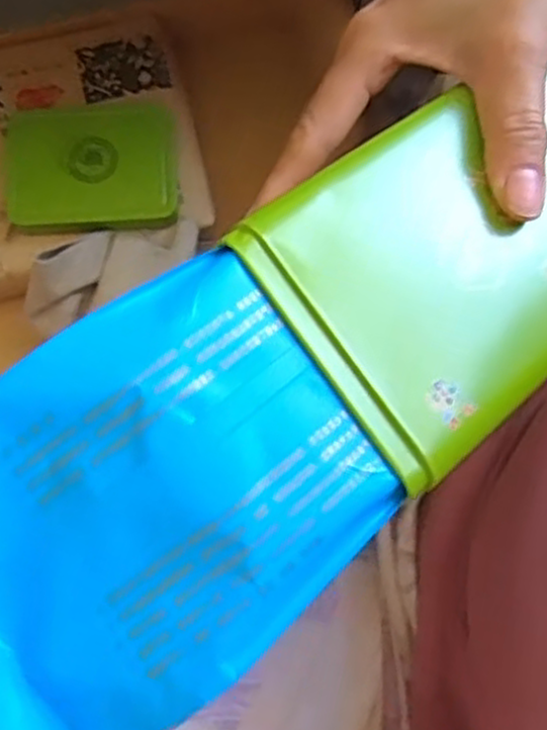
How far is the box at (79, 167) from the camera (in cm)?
45.9
